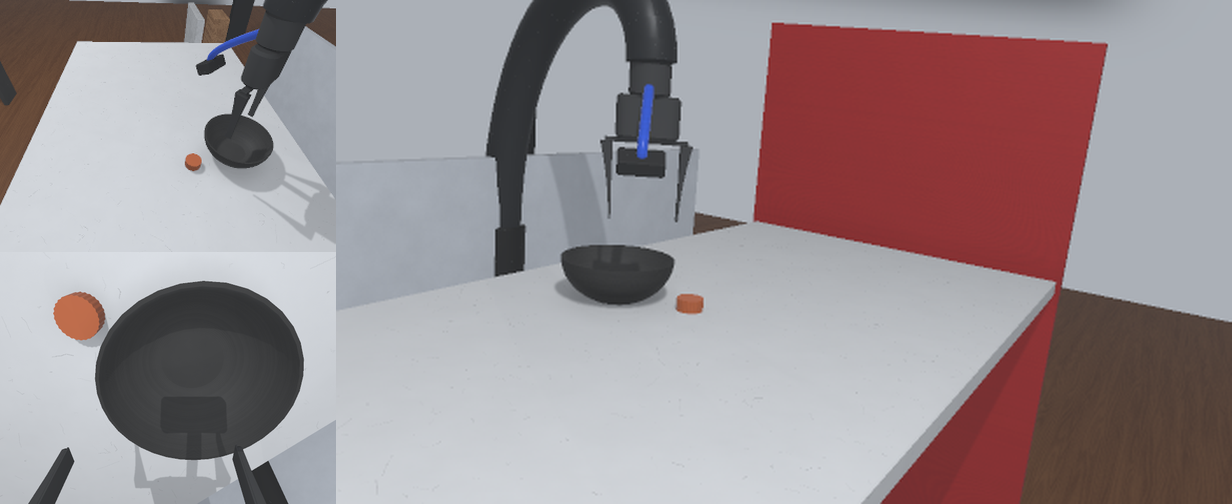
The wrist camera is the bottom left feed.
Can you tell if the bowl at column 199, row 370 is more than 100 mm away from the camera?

Yes.

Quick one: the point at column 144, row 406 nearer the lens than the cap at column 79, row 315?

No.

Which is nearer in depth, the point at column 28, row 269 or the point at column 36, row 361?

The point at column 28, row 269.

